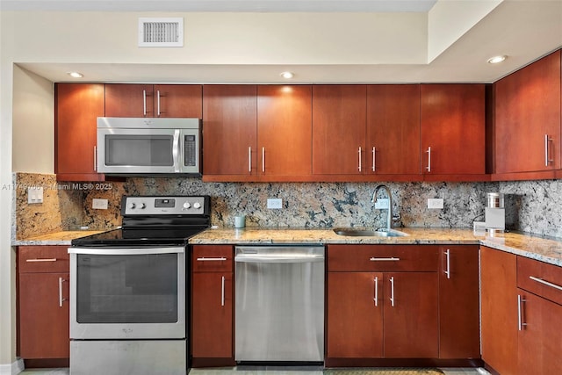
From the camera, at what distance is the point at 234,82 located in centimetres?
248

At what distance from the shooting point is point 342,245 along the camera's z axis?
2109 millimetres

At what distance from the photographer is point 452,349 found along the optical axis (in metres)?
2.08

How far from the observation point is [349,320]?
6.89 ft

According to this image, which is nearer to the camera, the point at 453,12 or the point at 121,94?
the point at 453,12

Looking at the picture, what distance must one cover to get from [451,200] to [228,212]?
2042 millimetres

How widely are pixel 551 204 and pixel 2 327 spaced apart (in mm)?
3977

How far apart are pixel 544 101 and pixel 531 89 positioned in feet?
0.50

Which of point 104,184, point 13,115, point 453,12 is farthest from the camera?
point 104,184

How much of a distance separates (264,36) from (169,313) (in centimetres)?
201

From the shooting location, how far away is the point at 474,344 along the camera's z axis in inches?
81.8

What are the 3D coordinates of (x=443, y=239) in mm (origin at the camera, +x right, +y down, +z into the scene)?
(1125, 358, 2094)

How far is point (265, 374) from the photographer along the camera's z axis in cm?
206

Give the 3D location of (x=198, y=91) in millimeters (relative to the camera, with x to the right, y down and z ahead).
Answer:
(-674, -786, 2488)

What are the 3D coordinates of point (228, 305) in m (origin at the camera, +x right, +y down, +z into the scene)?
(-0.36, 0.81, 2.09)

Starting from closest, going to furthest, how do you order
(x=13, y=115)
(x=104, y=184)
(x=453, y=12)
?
1. (x=453, y=12)
2. (x=13, y=115)
3. (x=104, y=184)

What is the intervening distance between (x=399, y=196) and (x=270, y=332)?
1.63m

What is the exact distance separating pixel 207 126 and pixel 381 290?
182cm

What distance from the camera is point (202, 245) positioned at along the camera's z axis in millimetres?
2107

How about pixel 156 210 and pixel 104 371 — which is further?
pixel 156 210

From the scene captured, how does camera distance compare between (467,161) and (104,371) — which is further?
(467,161)

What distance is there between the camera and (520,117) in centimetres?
220

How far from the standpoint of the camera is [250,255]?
6.90 ft
